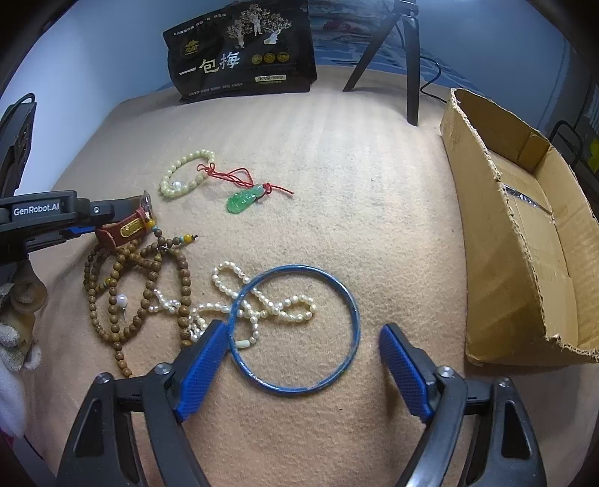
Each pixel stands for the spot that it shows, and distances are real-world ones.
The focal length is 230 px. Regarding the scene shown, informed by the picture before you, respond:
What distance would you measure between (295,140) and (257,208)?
0.091 meters

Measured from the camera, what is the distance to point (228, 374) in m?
0.108

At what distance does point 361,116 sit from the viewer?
223 millimetres

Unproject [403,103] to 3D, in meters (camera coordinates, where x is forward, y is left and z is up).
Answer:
(0.248, -0.146, 0.223)

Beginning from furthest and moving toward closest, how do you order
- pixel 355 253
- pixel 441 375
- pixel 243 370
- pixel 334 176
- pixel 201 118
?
pixel 201 118, pixel 334 176, pixel 355 253, pixel 243 370, pixel 441 375

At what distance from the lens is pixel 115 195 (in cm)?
19.0

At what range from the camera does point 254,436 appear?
0.301 ft

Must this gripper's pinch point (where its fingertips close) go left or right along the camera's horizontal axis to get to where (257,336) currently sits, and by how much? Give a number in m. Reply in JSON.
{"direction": "left", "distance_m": 0.024}

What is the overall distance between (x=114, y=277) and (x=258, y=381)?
0.410ft

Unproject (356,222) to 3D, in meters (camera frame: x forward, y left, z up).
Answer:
(0.148, -0.036, 0.025)

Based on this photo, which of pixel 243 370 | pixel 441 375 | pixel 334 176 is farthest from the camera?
pixel 334 176

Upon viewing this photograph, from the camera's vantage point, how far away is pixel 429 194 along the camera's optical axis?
158mm

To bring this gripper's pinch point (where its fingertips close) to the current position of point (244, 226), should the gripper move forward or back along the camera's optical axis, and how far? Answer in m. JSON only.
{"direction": "forward", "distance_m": 0.023}

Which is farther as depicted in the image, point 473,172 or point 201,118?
point 201,118

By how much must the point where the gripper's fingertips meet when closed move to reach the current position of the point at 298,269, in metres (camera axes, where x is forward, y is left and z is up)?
(0.005, 0.003, 0.031)

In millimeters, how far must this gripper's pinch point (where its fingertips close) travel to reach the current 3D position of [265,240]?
57

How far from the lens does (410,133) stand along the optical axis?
206mm

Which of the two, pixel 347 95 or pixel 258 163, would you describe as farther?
pixel 347 95

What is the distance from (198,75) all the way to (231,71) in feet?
0.205

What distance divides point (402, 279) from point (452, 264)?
40mm

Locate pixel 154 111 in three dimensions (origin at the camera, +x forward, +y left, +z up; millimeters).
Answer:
(305, 283, 287)

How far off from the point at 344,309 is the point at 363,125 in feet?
0.652

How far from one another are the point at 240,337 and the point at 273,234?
0.067 m

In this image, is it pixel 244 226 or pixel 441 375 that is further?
pixel 244 226

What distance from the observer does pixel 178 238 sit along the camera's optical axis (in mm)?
142

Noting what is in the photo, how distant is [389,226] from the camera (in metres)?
0.145

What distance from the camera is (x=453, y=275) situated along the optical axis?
12.5 cm
